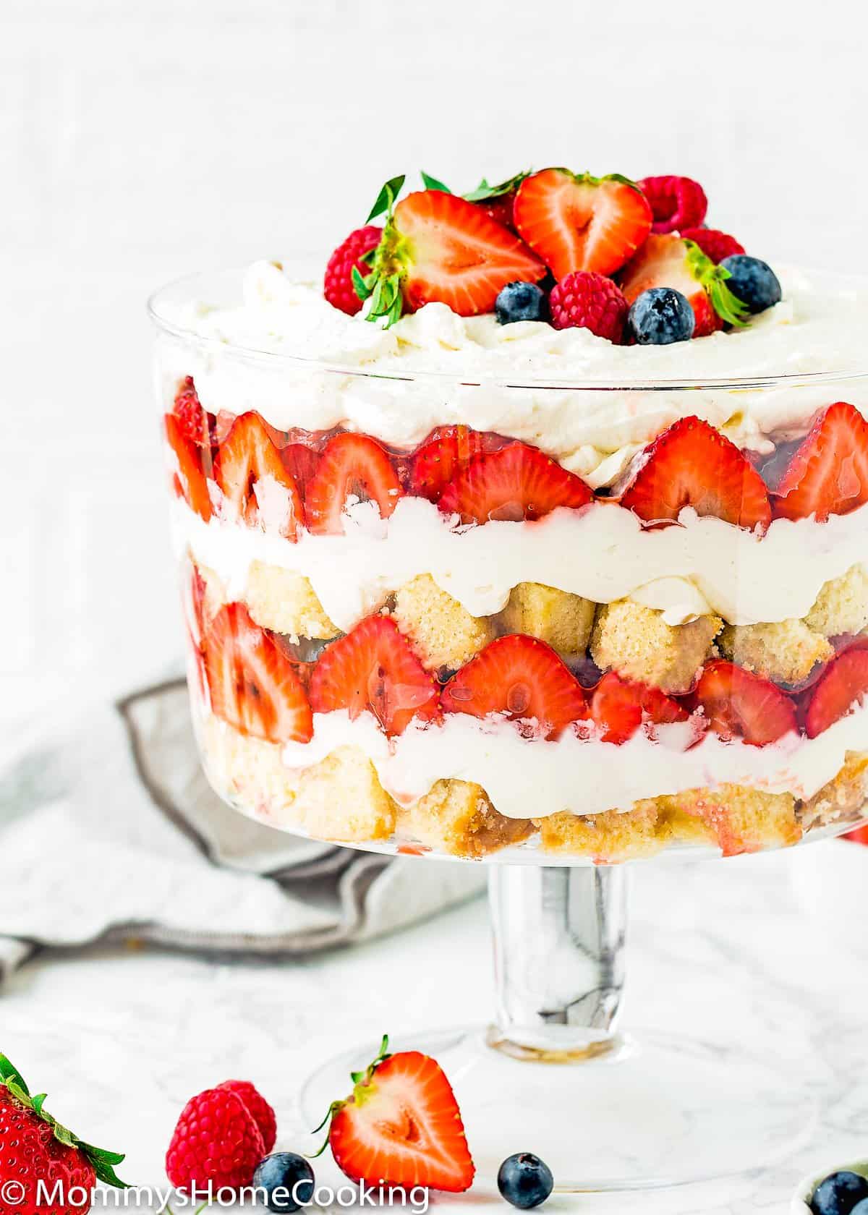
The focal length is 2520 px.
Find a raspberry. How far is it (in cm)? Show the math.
Position in the image: (214, 1143)
Opposite edges: (192, 1190), (236, 1093)
Size in the image = sqrt((236 - 192)^2 + (1190 - 1093)^2) = 107 px
True size ≈ 2.4 cm
Depth = focal length * true size / size in the image = 2520 * 2.4 / 107 = 56.5 cm
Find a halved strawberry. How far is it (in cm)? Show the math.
Position in the image: (444, 257)
Opposite edges: (356, 280), (529, 250)
Size in the image = sqrt((529 - 356)^2 + (280 - 250)^2) = 176 px
True size ≈ 4.1 cm
Depth = focal length * true size / size in the image = 2520 * 4.1 / 176 = 58.7 cm
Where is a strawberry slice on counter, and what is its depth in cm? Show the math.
Position in the image: (401, 1127)
Opposite edges: (353, 1073), (462, 1191)
Size in the image = sqrt((462 - 353)^2 + (1191 - 1073)^2) = 161 px
True size ≈ 3.7 cm
Depth = focal length * true size / size in the image = 2520 * 3.7 / 161 = 57.9 cm
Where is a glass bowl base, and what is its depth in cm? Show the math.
Position in the image: (605, 1107)
Opposite edges: (305, 1085), (812, 1125)
Size in the image = sqrt((812 - 305)^2 + (1125 - 1085)^2) = 509 px
True size ≈ 12.8 cm
Depth = focal length * true size / size in the image = 2520 * 12.8 / 509 = 63.4 cm
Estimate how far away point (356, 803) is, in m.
0.564
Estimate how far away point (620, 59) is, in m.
0.836
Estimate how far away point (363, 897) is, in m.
0.727
